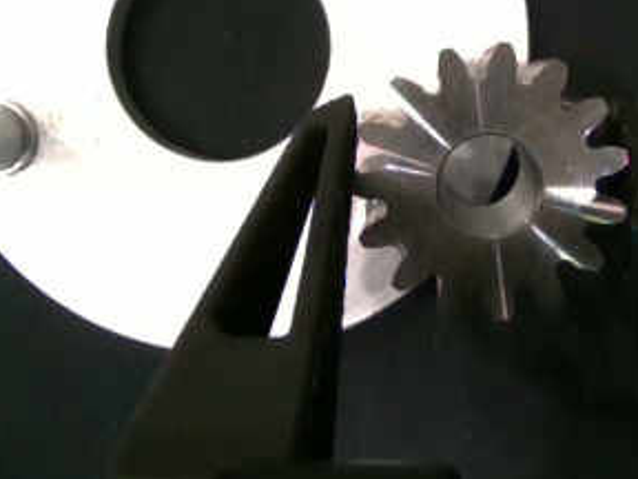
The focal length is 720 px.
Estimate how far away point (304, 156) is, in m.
0.102
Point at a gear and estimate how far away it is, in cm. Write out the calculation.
Position in the image: (446, 187)
Opposite edges: (486, 302), (497, 45)
Size in the image = √((497 - 486)² + (302 - 45)²) = 257 px
Real size ≈ 4.4 cm
Distance = focal length × real size / size in the image = 720 × 4.4 / 257 = 12.3 cm
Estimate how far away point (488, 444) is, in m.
0.169
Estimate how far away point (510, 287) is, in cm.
12.4
